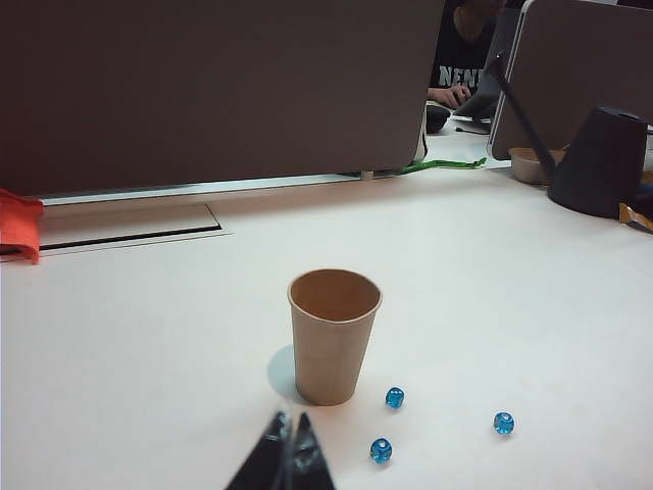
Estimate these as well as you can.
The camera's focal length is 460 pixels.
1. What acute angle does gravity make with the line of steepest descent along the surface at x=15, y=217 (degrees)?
71
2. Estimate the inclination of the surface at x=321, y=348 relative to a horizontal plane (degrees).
81
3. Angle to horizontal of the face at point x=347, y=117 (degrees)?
87
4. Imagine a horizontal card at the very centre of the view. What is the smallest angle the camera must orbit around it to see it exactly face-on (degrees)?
63
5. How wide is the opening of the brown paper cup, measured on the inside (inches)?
3
